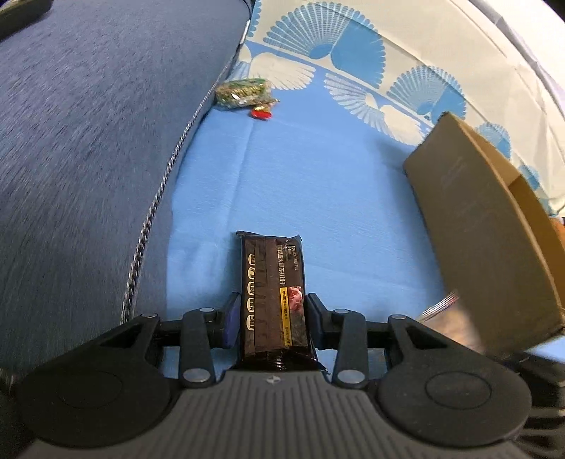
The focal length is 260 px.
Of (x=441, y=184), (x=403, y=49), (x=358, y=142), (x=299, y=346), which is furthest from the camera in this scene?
(x=403, y=49)

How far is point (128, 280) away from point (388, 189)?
1.087 feet

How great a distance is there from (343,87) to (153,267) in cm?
53.1

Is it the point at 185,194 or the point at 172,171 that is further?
the point at 185,194

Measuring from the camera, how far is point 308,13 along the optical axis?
39.3 centimetres

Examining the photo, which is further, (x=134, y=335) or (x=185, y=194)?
(x=185, y=194)

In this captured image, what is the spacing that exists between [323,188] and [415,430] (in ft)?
0.885

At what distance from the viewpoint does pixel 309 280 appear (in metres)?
0.211

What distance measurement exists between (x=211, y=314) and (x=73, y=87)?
0.343 ft

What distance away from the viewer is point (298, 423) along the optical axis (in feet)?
0.148

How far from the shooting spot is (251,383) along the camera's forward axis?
0.059 metres

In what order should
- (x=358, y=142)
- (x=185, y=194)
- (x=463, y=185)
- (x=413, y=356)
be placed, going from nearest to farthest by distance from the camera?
1. (x=413, y=356)
2. (x=185, y=194)
3. (x=463, y=185)
4. (x=358, y=142)

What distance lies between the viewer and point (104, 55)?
0.245ft

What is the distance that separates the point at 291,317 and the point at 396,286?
149 mm

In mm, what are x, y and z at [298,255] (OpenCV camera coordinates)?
(14, 13, 168)

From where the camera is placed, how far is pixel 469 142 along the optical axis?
25.7 cm

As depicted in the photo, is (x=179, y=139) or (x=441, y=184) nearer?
(x=179, y=139)

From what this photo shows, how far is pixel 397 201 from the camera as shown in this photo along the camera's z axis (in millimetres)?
332

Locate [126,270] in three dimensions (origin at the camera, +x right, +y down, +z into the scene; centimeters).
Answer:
(-8.0, 1.9, 12.3)

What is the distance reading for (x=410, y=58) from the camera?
17.69 inches

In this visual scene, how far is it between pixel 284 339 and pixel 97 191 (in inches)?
4.53

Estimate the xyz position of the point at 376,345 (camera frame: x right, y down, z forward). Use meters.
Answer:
(0.039, 0.043, 0.091)

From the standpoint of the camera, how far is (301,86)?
0.460 metres
